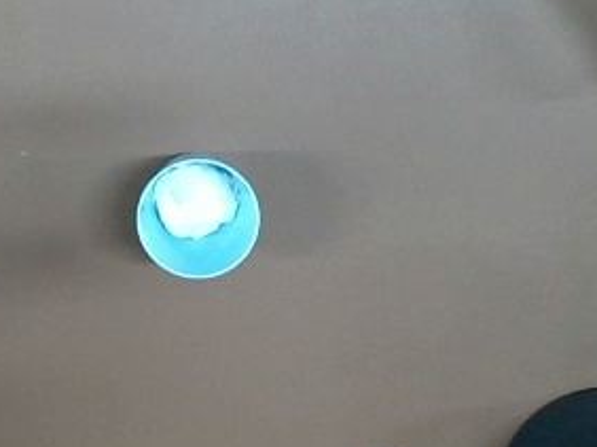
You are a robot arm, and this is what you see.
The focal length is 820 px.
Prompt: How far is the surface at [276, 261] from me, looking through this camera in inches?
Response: Close to 23.9 in.

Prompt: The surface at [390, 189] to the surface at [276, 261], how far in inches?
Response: I'd say 3.8 in.

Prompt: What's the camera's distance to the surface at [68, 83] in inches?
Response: 21.7 in from the camera.

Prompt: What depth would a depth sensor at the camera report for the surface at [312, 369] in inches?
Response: The depth is 24.9 in.

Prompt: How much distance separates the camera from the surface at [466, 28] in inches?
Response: Around 22.8 in.

